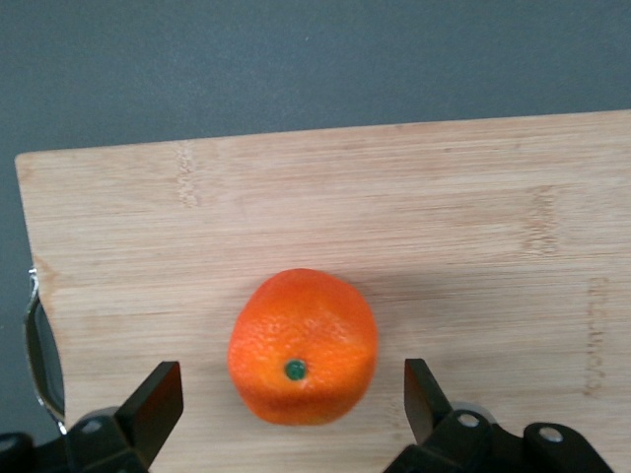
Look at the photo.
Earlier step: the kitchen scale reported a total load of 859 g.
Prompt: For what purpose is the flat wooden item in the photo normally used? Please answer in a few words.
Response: Cutting and preparing food

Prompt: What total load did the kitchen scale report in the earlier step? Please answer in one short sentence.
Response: The kitchen scale reported a total load of 859 g.

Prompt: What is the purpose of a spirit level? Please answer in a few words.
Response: Checking whether a surface is level

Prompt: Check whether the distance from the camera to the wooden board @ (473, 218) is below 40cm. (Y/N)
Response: Y

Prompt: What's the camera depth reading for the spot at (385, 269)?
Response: Its depth is about 20.2cm.

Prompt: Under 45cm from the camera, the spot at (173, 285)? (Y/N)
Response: Y

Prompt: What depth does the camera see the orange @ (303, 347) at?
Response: Depth: 15.6cm.

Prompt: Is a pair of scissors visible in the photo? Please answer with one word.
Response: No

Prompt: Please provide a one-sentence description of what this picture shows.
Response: The picture shows an orange citrus fruit resting on a light wooden board on a dark grey-blue surface, with two black gripper fingers at the bottom edge.

